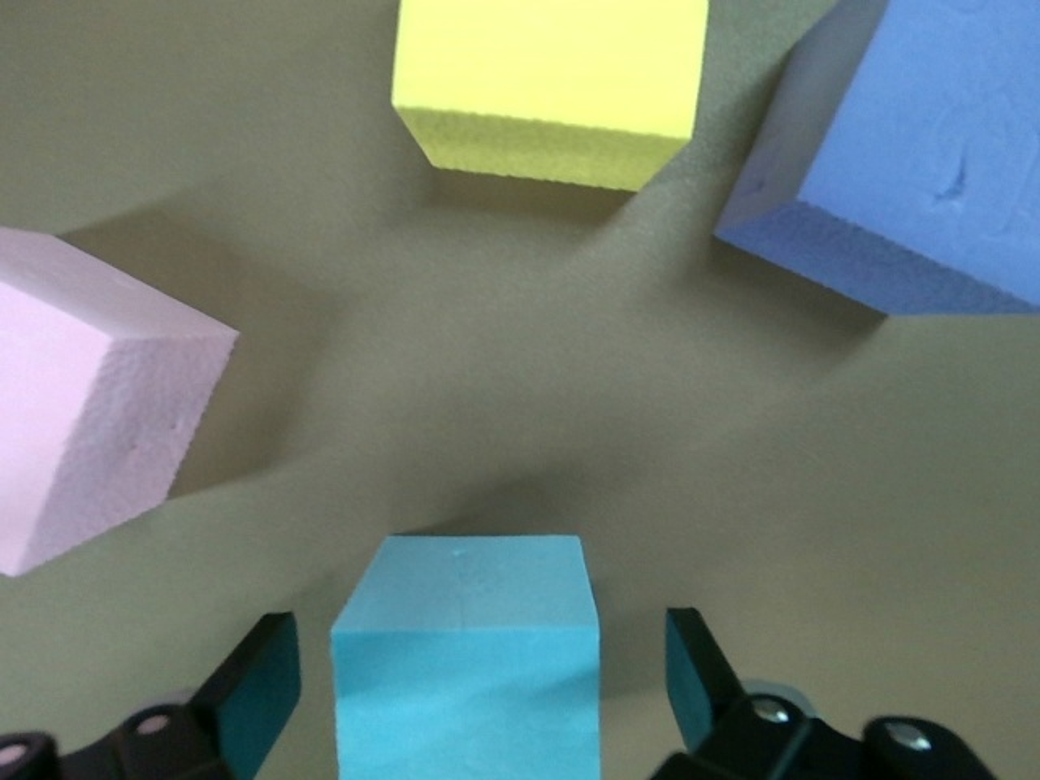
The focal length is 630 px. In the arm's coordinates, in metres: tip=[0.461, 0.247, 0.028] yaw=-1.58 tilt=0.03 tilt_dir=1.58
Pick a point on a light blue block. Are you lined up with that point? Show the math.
Light blue block: at (467, 652)
Where the gripper would land: (482, 621)
Gap right in the image: about -0.001 m
Gap up in the image: about 0.006 m, ignoring height (the point only appears below the landing spot because of the viewpoint)
Image right, in the arm's axes = (cos(yaw), sin(yaw)) = (cos(-1.58), sin(-1.58)) = (-0.009, -1.000)
Image up, in the arm's axes = (-sin(yaw), cos(yaw)) = (1.000, -0.009)
Move = gap right * image right + gap up * image up = -0.001 * (-0.009, -1.000) + 0.006 * (1.000, -0.009) = (0.006, 0.001) m
Target = tip + move = (0.461, 0.247) + (0.006, 0.001) = (0.467, 0.248) m
Length of the move = sqrt(0.006^2 + 0.001^2) = 0.006 m
Lined up (within 0.02 m)? 0.006 < 0.02, so yes
